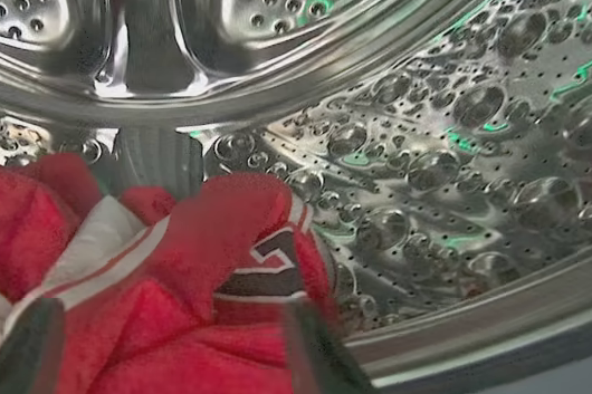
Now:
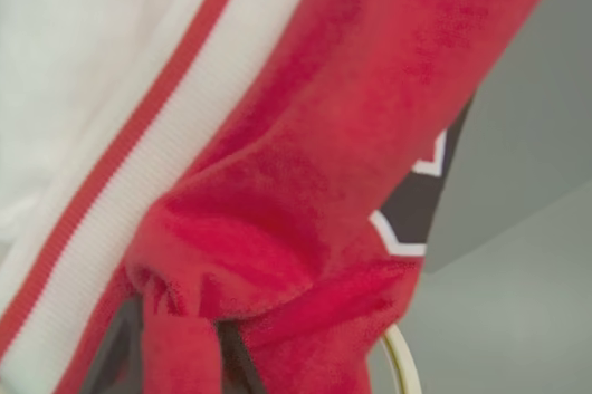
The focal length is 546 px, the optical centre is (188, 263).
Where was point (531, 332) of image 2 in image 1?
out of view
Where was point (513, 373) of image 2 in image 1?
out of view
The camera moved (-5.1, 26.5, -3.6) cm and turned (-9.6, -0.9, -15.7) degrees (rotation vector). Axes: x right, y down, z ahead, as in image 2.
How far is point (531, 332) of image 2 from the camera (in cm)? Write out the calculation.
In image 1: out of view, so can't triangulate
Depth ≈ 47.2 cm
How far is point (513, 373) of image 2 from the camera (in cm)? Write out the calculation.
In image 1: out of view, so can't triangulate
Depth ≈ 44.9 cm
